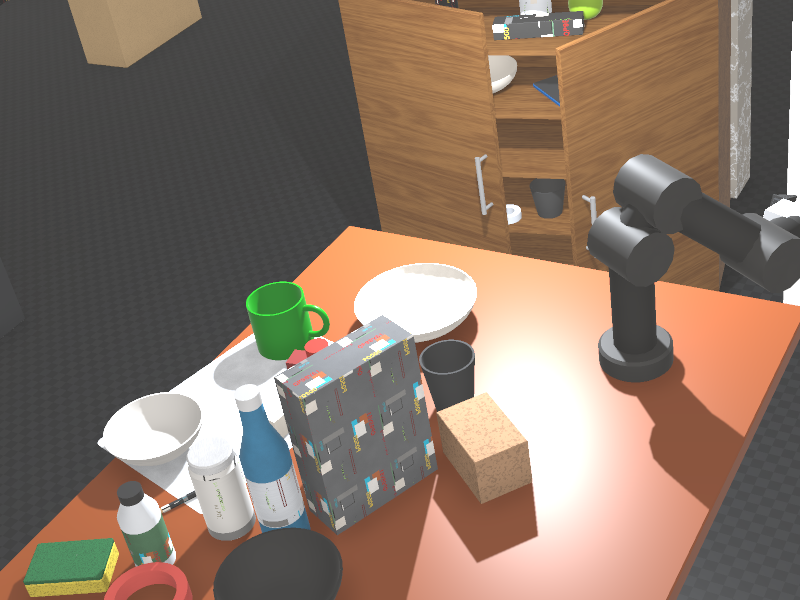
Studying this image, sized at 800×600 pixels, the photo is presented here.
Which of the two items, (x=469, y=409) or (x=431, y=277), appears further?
(x=431, y=277)

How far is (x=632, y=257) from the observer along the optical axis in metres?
1.547

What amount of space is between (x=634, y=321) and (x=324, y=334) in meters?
0.475

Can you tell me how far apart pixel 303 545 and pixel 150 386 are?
1.594 metres

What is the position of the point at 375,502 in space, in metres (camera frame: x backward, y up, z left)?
(-1.535, -0.256, 0.031)

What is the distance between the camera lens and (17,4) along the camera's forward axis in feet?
18.076

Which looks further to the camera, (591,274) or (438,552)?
(591,274)

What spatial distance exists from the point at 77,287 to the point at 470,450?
2.167 m

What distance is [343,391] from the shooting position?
1.425 meters

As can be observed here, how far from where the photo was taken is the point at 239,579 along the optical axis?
1449 mm

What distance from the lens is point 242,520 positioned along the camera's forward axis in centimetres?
152.1

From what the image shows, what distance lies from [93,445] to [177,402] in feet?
3.848

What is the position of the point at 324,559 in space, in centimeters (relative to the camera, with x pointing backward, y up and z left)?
(-145.0, -31.0, 9.0)

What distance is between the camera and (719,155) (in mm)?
2749

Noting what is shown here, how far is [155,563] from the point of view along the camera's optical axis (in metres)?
1.490

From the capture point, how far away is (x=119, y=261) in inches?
137.62

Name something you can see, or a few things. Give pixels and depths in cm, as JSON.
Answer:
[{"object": "bottle", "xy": [268, 466], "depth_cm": 143.1}, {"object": "bowl", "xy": [154, 428], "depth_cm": 173.7}]

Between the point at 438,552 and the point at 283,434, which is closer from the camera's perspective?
the point at 438,552
